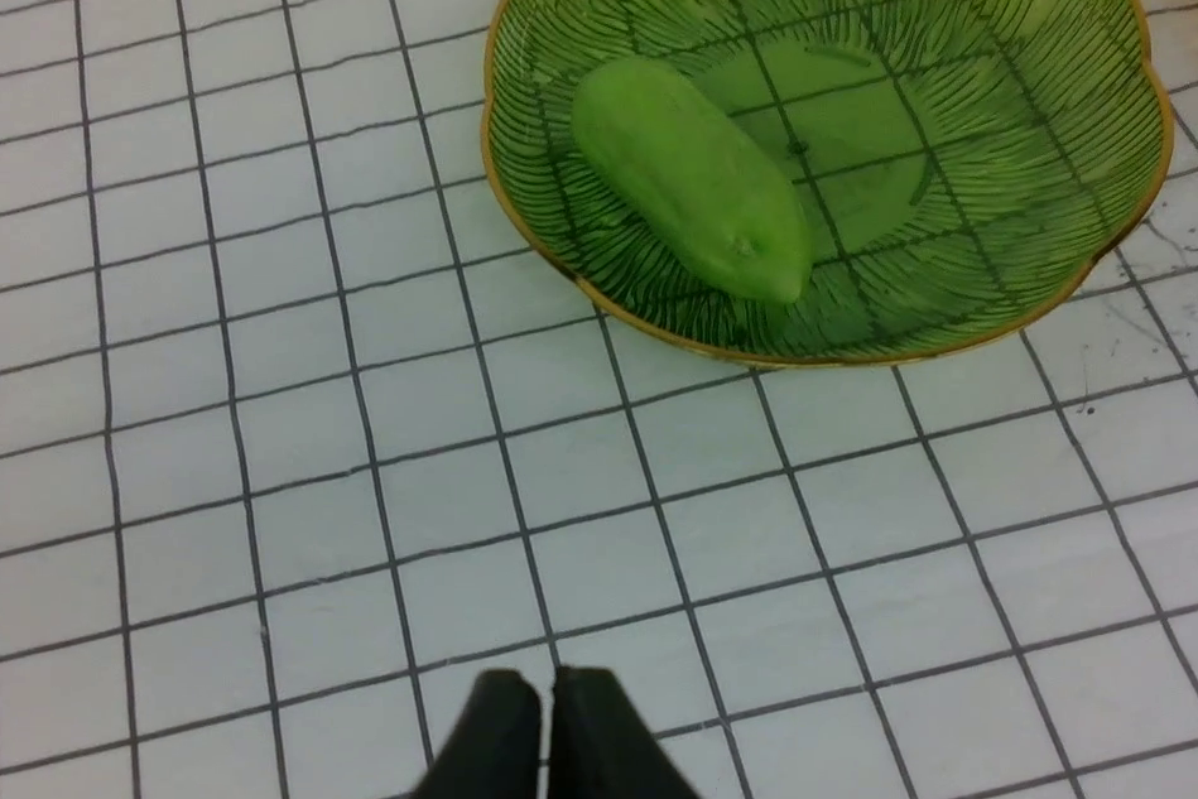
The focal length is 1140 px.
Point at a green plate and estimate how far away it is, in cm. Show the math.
Pixel: (971, 316)
Endpoints: (491, 184), (1162, 184)
Size in the image = 1162 - 491 = 671 px
Real size ≈ 23.1 cm
Depth = focal length * real size / size in the image = 1140 * 23.1 / 671 = 39.2 cm
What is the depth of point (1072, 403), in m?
0.40
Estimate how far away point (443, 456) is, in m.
0.42
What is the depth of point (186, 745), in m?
0.38
